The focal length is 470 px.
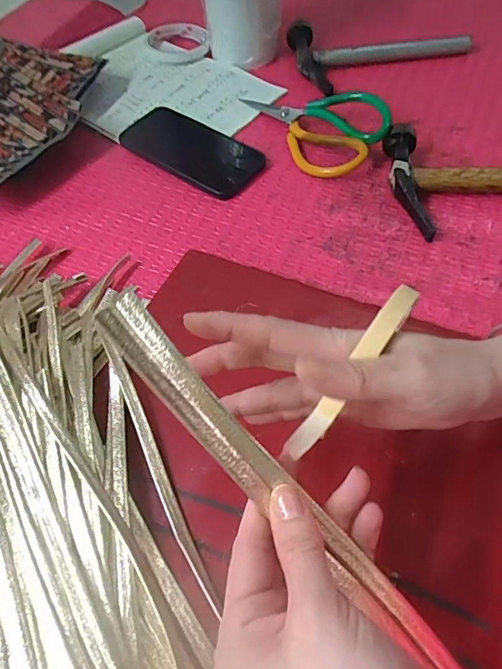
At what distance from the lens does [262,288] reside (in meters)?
0.39

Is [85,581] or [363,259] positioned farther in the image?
[363,259]

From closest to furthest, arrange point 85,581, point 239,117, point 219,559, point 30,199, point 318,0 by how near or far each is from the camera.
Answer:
point 85,581 < point 219,559 < point 30,199 < point 239,117 < point 318,0

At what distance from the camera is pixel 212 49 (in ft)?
2.05

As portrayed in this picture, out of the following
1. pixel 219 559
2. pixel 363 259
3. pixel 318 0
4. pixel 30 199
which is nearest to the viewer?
pixel 219 559

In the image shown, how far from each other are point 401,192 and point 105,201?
0.990 feet

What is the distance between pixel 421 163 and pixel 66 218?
1.239 ft

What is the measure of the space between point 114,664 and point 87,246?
0.35 m

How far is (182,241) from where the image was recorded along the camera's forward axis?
1.479ft

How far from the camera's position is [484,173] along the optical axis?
442 mm

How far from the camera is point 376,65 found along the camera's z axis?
58.2 cm

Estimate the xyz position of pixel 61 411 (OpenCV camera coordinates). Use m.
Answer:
(-0.127, 0.052, 0.312)

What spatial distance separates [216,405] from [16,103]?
509 millimetres

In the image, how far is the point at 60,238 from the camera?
0.46 m

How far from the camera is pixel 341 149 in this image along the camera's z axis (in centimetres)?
49.0

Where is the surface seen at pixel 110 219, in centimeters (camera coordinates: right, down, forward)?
(-14.4, -11.7, 47.5)

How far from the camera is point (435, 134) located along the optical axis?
50.8 centimetres

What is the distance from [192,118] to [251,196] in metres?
0.15

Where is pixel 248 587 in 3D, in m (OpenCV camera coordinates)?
(-0.001, 0.096, 0.176)

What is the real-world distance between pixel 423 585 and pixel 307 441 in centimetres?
12.8

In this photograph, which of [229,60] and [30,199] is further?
[229,60]

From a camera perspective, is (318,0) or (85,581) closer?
(85,581)

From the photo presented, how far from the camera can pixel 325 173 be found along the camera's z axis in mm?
480
